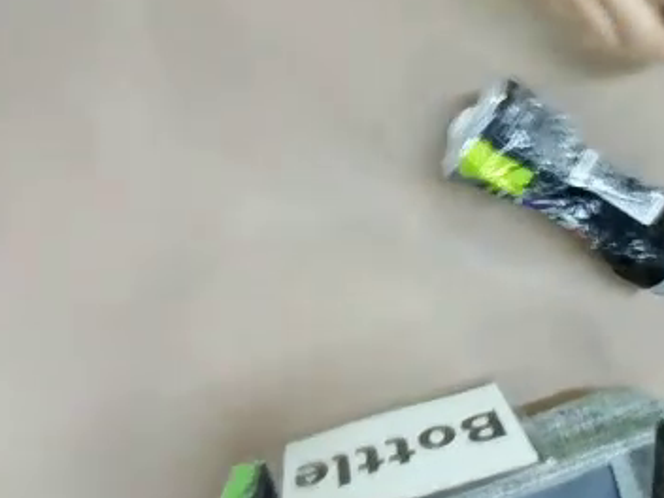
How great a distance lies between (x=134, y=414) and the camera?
0.334 m

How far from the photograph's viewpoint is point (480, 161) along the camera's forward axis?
294 millimetres

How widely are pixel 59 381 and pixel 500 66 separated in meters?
0.284

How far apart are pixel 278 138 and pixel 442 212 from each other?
3.58 inches

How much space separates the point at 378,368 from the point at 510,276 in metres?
0.082

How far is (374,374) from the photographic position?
1.099 ft

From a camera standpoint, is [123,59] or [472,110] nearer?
[472,110]

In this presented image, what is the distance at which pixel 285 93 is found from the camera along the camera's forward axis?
0.346m

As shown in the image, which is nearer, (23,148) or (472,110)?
(472,110)

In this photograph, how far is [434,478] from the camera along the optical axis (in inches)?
10.61

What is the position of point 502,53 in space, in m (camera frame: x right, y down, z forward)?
(0.089, -0.105, 0.348)

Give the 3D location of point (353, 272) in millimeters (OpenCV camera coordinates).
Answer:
(11, 12, 339)

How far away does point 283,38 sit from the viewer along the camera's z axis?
1.143 feet

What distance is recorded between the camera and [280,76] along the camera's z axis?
0.347 m

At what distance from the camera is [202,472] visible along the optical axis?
1.086 feet

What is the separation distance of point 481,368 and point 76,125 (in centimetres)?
24.7

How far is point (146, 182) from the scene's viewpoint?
34.3 centimetres

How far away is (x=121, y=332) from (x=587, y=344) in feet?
0.787

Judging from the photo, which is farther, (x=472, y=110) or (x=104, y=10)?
(x=104, y=10)

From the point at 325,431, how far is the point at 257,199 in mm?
120

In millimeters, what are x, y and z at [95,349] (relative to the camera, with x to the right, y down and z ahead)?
(-123, 50, 337)
